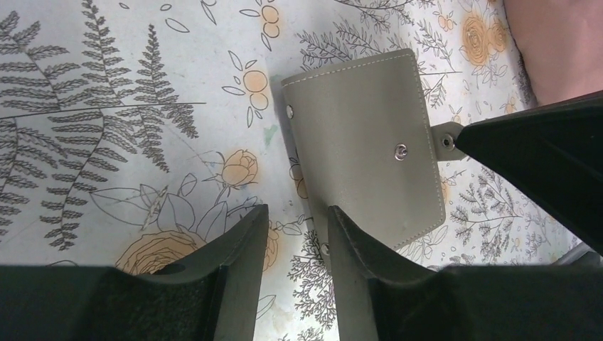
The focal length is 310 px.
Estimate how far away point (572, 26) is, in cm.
24.0
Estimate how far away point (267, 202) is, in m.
0.154
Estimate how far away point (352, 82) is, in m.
0.153
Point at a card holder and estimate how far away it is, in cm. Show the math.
Location: (369, 153)
Edge pixels: (360, 59), (403, 244)
Apparent size = sqrt((403 - 360)^2 + (244 - 59)^2) = 190 px
Actual size ≈ 10.3 cm
Distance = focal length * actual size / apparent size = 310 * 10.3 / 190 = 16.8 cm
